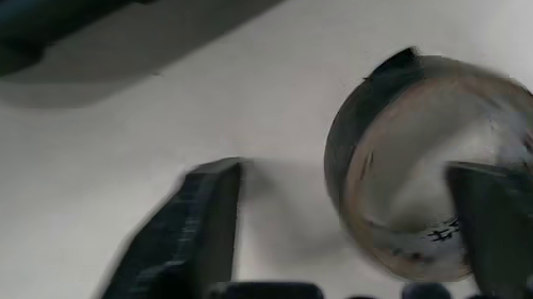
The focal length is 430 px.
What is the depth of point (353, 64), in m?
0.108
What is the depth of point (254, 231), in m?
0.109
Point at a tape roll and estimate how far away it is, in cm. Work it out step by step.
Location: (393, 168)
Edges: (354, 236), (514, 82)
Span in the image = sqrt((514 - 354)^2 + (236 - 82)^2) = 222 px
Real span ≈ 5.5 cm
Depth = focal length * real span / span in the image = 430 * 5.5 / 222 = 10.7 cm
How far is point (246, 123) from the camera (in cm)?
10.9
